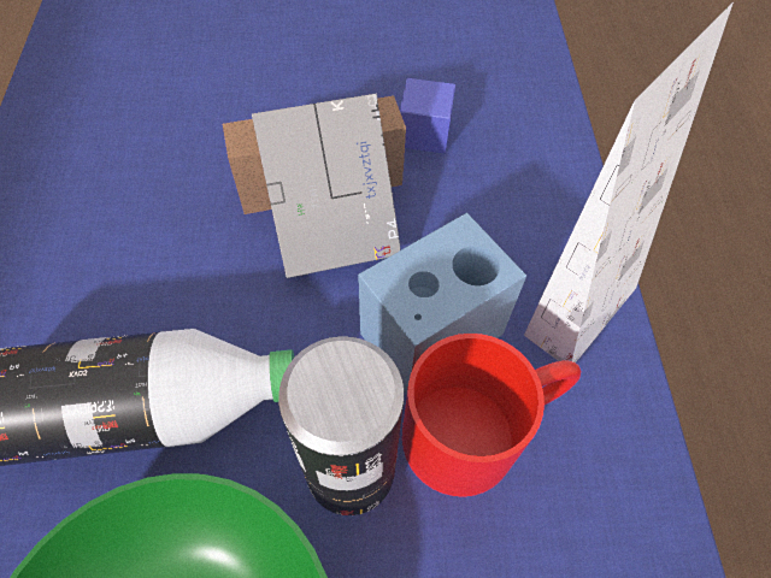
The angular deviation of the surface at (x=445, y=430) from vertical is 90°.
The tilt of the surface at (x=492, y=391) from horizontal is 89°.
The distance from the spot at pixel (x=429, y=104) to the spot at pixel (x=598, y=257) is 21.9 centimetres.
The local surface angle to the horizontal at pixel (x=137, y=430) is 63°.
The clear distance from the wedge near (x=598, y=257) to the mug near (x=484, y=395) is 2.4 centimetres.
